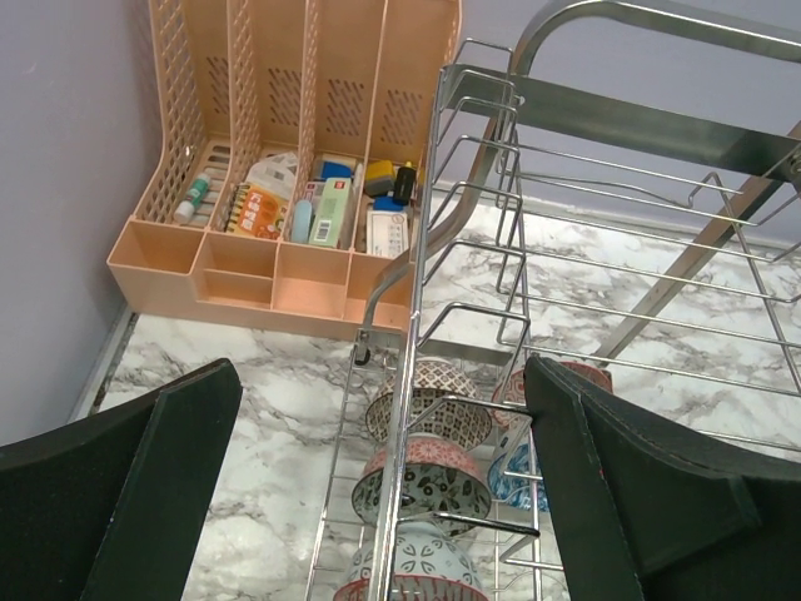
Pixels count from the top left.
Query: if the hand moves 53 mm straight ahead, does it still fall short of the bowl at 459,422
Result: yes
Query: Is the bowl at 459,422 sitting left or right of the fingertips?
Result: right
